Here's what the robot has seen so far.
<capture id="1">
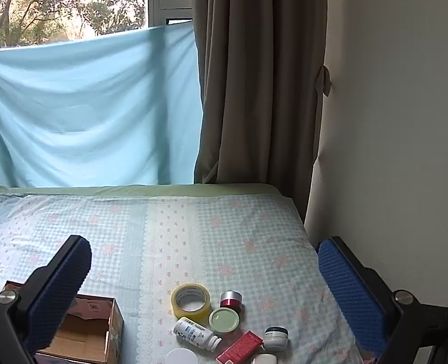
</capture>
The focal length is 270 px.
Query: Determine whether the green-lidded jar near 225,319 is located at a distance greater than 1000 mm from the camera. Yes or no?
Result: no
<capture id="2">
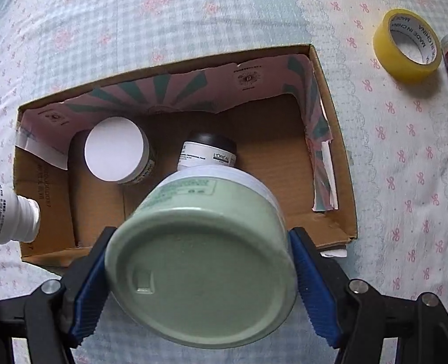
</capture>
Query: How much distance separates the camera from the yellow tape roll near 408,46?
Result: Depth: 284 mm.
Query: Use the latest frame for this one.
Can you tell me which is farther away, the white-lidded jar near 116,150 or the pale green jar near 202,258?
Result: The farther one is the white-lidded jar.
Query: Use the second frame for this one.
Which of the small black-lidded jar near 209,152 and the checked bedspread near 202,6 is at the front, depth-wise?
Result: I'd say the small black-lidded jar.
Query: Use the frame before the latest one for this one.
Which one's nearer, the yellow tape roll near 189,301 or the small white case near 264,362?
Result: The small white case is closest.
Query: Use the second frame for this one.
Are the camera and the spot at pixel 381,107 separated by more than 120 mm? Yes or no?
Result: yes
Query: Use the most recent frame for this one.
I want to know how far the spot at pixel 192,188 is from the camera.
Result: About 92 mm.
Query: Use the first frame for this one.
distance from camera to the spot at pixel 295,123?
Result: The spot at pixel 295,123 sits about 1054 mm away.
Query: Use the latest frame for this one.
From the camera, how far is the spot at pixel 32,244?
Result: 236 mm, roughly.
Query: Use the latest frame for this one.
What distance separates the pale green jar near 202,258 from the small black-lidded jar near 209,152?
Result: Estimated: 181 mm.
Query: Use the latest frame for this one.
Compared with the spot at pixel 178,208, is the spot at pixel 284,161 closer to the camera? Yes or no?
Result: no
